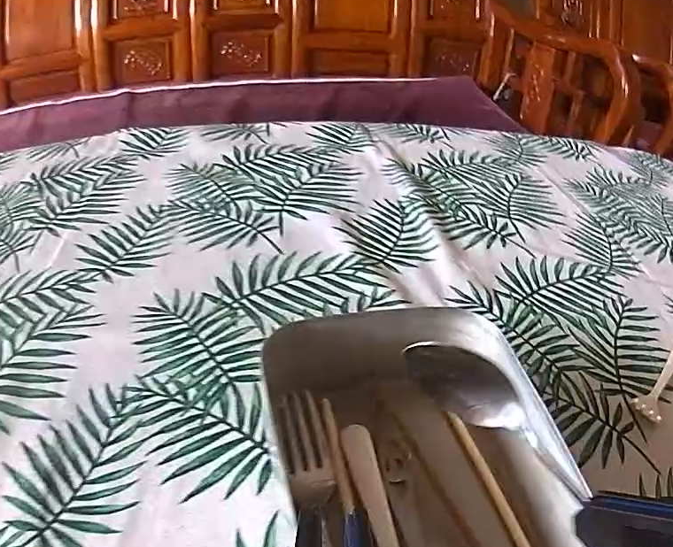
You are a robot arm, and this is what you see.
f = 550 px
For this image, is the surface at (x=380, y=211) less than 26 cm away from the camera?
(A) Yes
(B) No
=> B
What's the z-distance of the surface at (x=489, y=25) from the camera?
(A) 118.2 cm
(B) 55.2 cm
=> A
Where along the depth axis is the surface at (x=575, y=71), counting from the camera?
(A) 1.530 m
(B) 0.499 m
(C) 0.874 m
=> C
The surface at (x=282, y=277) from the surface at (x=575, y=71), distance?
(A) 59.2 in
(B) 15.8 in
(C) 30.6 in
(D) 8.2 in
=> C
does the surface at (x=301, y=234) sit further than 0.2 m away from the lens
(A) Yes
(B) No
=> A
